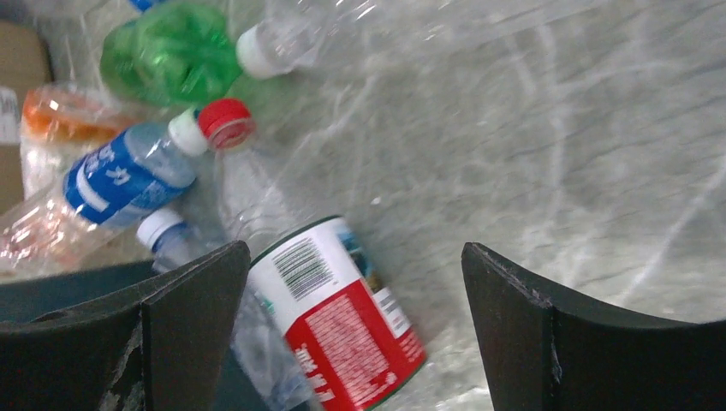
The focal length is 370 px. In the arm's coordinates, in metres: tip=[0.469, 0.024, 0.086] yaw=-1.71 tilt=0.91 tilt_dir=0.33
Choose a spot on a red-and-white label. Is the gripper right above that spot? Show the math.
Red-and-white label: pixel (341, 320)
Going straight down, the gripper lands at: (425, 227)
Offset right in the picture ≈ -0.025 m
Offset up in the picture ≈ -0.043 m
Picture right, in the arm's axes = (cos(yaw), sin(yaw)) = (cos(-1.71), sin(-1.71)) = (-0.139, -0.990)
Picture up, in the arm's axes = (-sin(yaw), cos(yaw)) = (0.990, -0.139)
Move = offset right * picture right + offset up * picture up = -0.025 * (-0.139, -0.990) + (-0.043) * (0.990, -0.139) = (-0.039, 0.031) m
New position = tip + move = (0.469, 0.024) + (-0.039, 0.031) = (0.430, 0.055) m
Distance to move = sqrt((-0.039)^2 + 0.031^2) = 0.050 m
Lined up (within 0.02 m)? 0.050 >= 0.02, so no
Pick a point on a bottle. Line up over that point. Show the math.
Bottle: pixel (175, 241)
Going straight down, the gripper lands at: (425, 227)
Offset right in the picture ≈ -0.178 m
Offset up in the picture ≈ -0.019 m
Picture right, in the arm's axes = (cos(yaw), sin(yaw)) = (cos(-1.71), sin(-1.71)) = (-0.139, -0.990)
Picture up, in the arm's axes = (-sin(yaw), cos(yaw)) = (0.990, -0.139)
Move = offset right * picture right + offset up * picture up = -0.178 * (-0.139, -0.990) + (-0.019) * (0.990, -0.139) = (0.006, 0.179) m
New position = tip + move = (0.469, 0.024) + (0.006, 0.179) = (0.475, 0.203) m
Distance to move = sqrt(0.006^2 + 0.179^2) = 0.179 m
Already lined up (within 0.02 m)? 0.179 >= 0.02, so no
